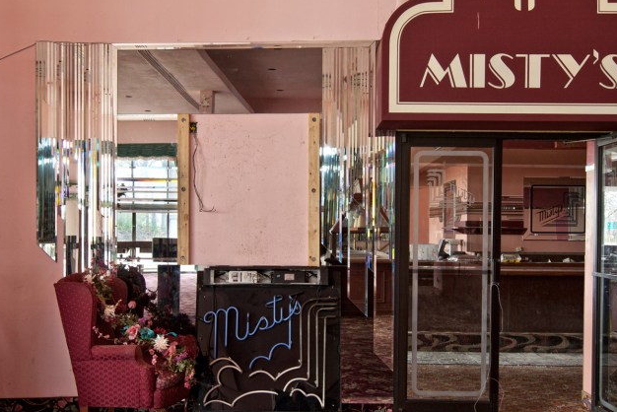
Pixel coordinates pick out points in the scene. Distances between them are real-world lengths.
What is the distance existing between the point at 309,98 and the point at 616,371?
3.21 meters

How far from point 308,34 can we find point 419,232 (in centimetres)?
186

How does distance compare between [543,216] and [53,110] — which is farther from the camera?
[543,216]

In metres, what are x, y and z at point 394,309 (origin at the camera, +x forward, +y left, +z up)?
(4.85, -0.70, -0.84)

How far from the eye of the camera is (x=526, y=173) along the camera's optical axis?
9.24 m

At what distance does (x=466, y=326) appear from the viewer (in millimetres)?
4968

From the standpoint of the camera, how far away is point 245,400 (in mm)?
4769

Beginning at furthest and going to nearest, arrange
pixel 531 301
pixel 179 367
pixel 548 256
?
pixel 548 256 > pixel 531 301 > pixel 179 367

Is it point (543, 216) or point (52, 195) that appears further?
point (543, 216)

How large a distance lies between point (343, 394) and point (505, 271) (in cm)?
306

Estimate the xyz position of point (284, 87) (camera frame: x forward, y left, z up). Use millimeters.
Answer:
(4941, 196, 974)

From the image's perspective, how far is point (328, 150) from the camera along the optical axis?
4904 millimetres

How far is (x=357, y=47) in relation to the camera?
16.3ft

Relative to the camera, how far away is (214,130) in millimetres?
4929

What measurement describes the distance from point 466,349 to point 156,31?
3657mm

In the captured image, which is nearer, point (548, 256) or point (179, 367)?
point (179, 367)

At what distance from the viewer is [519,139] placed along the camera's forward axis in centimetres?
499

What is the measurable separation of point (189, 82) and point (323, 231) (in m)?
1.65

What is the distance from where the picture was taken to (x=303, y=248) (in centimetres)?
490

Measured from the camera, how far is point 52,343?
5.07m

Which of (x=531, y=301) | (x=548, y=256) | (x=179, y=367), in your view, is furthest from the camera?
(x=548, y=256)

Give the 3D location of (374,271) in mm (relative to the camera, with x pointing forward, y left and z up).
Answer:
(4894, -534, -532)

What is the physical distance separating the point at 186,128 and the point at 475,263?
2605mm
